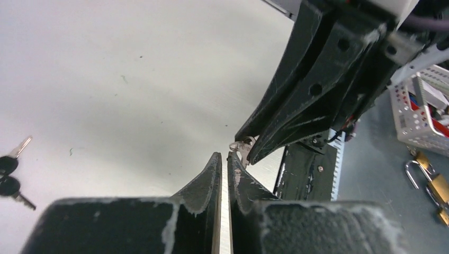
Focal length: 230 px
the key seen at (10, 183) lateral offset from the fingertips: Left 0.26 m
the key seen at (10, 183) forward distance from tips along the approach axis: 0.04 m
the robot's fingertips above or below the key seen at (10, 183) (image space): Above
